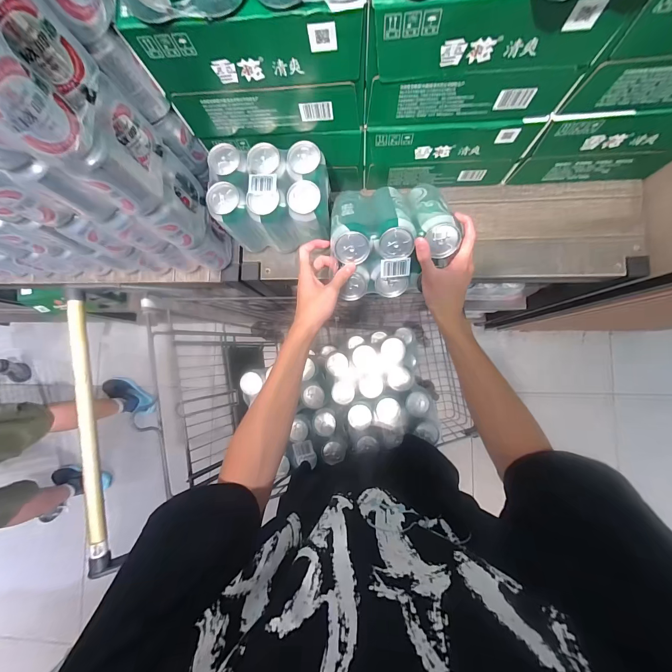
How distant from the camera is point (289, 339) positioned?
44.8cm

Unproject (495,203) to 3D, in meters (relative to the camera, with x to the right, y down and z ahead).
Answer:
(0.321, -0.266, 0.635)

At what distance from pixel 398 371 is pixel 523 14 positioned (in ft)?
1.821

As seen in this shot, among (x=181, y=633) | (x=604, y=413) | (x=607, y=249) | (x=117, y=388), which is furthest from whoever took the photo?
(x=117, y=388)

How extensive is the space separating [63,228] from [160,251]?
13.1 centimetres

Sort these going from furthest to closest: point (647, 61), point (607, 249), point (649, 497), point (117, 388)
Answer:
point (649, 497) → point (117, 388) → point (607, 249) → point (647, 61)

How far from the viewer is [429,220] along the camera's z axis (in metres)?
0.457

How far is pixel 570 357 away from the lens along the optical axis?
1.330 m

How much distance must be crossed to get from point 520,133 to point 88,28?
573 mm

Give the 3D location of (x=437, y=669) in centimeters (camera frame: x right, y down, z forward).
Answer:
(6.0, 19.7, 18.6)

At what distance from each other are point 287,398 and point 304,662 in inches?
10.38

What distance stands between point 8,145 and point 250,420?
1.201 feet

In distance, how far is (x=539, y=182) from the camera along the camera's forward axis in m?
0.623

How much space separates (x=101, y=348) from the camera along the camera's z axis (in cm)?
144.8

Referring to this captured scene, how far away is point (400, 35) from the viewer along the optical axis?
35.1 cm

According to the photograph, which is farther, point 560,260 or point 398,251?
point 560,260

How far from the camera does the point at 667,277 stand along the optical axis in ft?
1.966

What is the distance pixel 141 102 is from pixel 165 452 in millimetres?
572

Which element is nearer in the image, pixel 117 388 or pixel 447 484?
pixel 447 484

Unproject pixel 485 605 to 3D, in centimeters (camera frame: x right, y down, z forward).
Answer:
(11.2, 20.3, 23.8)

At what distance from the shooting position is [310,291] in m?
0.468

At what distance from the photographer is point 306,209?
1.641ft

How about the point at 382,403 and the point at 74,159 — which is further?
the point at 382,403
